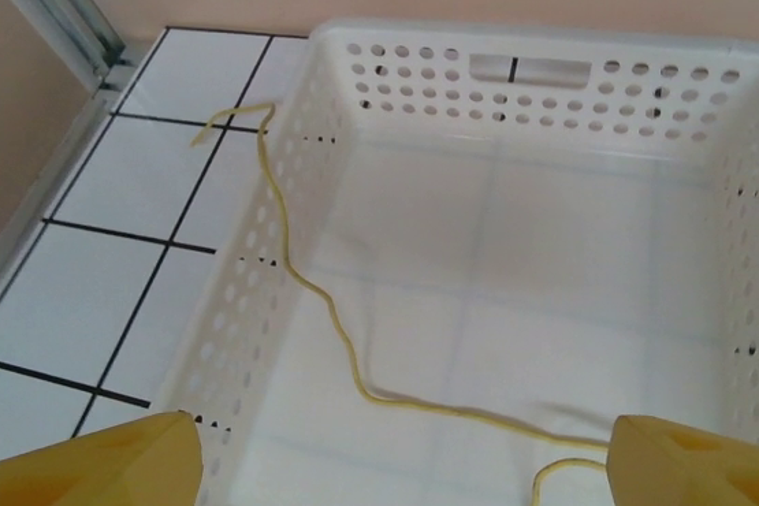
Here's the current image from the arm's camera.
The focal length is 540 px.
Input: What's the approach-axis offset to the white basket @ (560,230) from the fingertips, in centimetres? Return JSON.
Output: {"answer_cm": 22.4}
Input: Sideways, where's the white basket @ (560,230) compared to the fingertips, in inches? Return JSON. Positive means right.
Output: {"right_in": 3.8}
